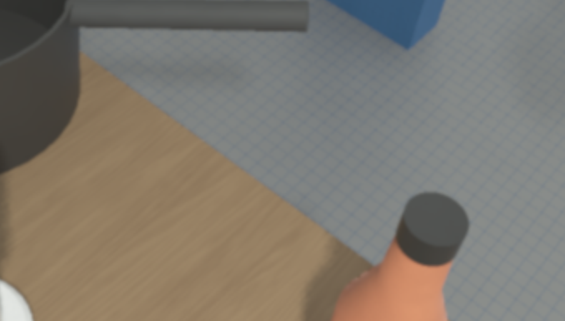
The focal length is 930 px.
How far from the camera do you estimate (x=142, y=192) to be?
696 mm

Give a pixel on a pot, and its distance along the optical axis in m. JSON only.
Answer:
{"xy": [0, 2], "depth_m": 0.786}

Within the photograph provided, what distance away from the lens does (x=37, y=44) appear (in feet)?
2.03

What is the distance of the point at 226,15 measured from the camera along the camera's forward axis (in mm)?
636

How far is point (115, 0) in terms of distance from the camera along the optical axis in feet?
2.13

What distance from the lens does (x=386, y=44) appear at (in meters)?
1.81

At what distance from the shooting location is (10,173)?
690 mm

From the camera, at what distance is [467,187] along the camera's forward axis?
1613 mm
